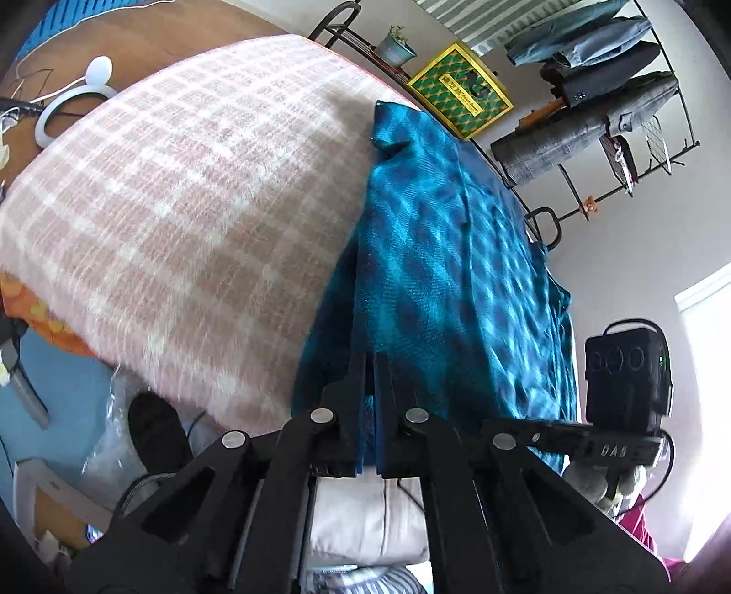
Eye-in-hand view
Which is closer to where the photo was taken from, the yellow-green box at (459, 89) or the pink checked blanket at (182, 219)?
The pink checked blanket, it seems.
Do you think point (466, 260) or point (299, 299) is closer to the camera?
Point (299, 299) is nearer.
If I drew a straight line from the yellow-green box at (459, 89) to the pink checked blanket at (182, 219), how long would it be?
They're about 108.3 cm apart.
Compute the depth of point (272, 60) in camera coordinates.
It's 31.5 cm away.
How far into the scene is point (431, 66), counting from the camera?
It's roughly 78.4 cm from the lens.
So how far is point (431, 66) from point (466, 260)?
Close to 94.4 cm.
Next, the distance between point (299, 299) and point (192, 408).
Roughly 10.4 cm in a straight line.
